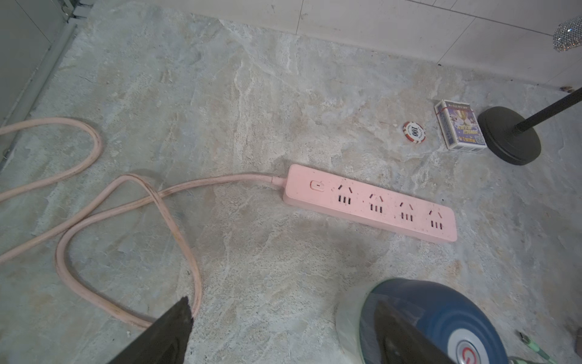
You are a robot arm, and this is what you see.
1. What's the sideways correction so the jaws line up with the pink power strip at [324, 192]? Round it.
0.05 m right
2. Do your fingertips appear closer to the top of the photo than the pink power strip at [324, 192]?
no
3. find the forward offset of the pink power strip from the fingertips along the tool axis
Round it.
0.15 m
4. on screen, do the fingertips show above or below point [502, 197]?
below
